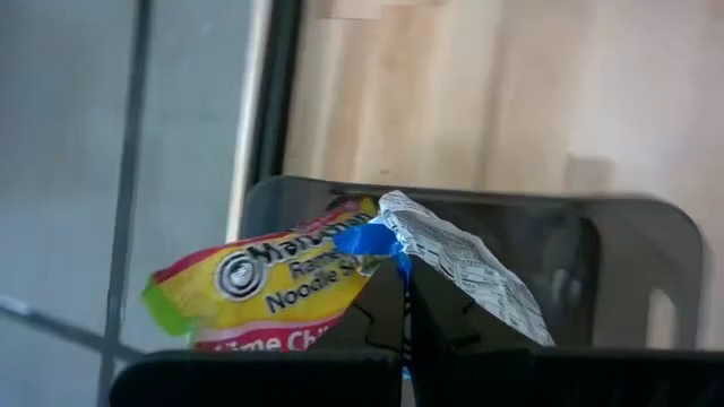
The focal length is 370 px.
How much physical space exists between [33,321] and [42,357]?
15.0cm

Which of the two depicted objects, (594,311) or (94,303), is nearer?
(594,311)

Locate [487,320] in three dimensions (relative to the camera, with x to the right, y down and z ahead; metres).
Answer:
(0.023, 0.021, 0.068)

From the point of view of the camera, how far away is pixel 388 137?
244 mm

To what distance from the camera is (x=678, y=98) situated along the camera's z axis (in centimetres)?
19.7

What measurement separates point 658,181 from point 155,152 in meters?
1.12

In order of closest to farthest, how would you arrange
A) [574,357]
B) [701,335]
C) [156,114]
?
1. [574,357]
2. [701,335]
3. [156,114]

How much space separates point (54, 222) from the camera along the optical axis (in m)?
1.32

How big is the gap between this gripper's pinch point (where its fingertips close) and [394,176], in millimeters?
141

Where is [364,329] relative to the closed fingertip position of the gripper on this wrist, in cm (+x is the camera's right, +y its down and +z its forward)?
(-1.0, 0.3, -4.5)

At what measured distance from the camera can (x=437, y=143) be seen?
235 mm

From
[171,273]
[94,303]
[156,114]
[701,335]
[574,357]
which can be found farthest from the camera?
[94,303]

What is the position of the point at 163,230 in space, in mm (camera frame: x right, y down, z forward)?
(-572, 66, 1033)

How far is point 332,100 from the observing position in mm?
255

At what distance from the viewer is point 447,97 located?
23.2cm

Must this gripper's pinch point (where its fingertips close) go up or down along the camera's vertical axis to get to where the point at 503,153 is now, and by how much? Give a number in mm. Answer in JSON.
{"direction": "up", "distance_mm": 52}

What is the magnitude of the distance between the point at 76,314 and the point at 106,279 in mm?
217

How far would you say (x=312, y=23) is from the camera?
0.26 meters

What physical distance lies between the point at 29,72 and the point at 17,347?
1089 millimetres

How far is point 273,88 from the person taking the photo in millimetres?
258

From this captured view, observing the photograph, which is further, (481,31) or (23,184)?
(23,184)

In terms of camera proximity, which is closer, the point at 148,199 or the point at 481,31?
the point at 481,31

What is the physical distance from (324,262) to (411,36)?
158 millimetres

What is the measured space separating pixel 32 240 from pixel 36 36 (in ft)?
2.41

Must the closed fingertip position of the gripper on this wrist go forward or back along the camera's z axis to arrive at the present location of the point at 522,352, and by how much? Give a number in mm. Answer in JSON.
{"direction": "back", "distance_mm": 71}

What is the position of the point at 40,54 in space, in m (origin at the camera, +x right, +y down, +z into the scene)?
(-1.126, -0.527, 1.256)

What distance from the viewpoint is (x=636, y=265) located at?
206 mm
